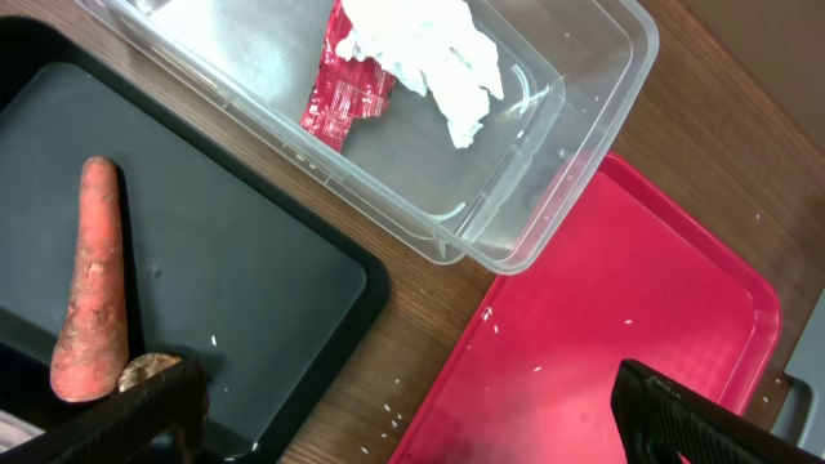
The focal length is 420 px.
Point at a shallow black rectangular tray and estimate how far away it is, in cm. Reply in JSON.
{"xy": [250, 276], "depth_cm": 29.3}
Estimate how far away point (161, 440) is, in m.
0.08
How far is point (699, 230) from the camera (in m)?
0.38
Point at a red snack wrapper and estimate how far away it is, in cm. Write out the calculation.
Pixel: (353, 84)
Edges: (319, 70), (391, 90)
Size in pixels = sqrt((391 - 319)^2 + (90 - 70)^2) = 75 px
Real size: about 5.0 cm
Distance = focal length * real size / size in pixels = 420 * 5.0 / 75 = 28.0 cm
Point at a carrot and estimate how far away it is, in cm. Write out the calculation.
Pixel: (90, 356)
Edges: (83, 400), (117, 186)
Size in pixels = sqrt((117 - 83)^2 + (400 - 186)^2) = 217 px
Real size: about 12.7 cm
Distance = focal length * real size / size in pixels = 420 * 12.7 / 217 = 24.6 cm
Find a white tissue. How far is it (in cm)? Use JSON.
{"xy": [417, 34], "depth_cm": 28.0}
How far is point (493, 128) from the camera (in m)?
0.33
